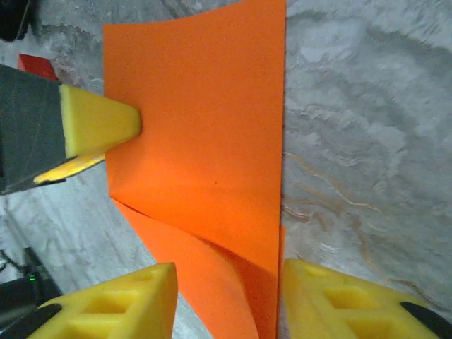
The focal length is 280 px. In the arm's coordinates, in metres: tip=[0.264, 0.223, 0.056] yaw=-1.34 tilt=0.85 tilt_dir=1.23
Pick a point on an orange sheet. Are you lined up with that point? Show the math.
Orange sheet: at (195, 183)
Spot straight below the gripper: (293, 245)
Offset right in the picture ≈ -0.053 m
Offset up in the picture ≈ 0.027 m
Picture right, in the arm's axes = (cos(yaw), sin(yaw)) = (cos(-1.34), sin(-1.34)) = (0.229, -0.973)
Picture up, in the arm's axes = (-sin(yaw), cos(yaw)) = (0.973, 0.229)
Move = offset right × picture right + offset up × picture up = -0.053 × (0.229, -0.973) + 0.027 × (0.973, 0.229) = (0.014, 0.058) m
Target = tip + move = (0.264, 0.223) + (0.014, 0.058) = (0.278, 0.281) m
Distance to move = √(0.014² + 0.058²) = 0.060 m
Lined up (within 0.02 m)? 0.060 ≥ 0.02, so no
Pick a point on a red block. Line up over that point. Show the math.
Red block: at (37, 65)
Spot straight below the gripper: (293, 245)
Offset right in the picture ≈ -0.317 m
Offset up in the picture ≈ 0.157 m
Picture right, in the arm's axes = (cos(yaw), sin(yaw)) = (cos(-1.34), sin(-1.34)) = (0.229, -0.973)
Picture up, in the arm's axes = (-sin(yaw), cos(yaw)) = (0.973, 0.229)
Move = offset right × picture right + offset up × picture up = -0.317 × (0.229, -0.973) + 0.157 × (0.973, 0.229) = (0.080, 0.344) m
Target = tip + move = (0.264, 0.223) + (0.080, 0.344) = (0.344, 0.567) m
Distance to move = √(0.080² + 0.344²) = 0.353 m
Lined up to begin with (within 0.02 m)? 0.353 ≥ 0.02, so no
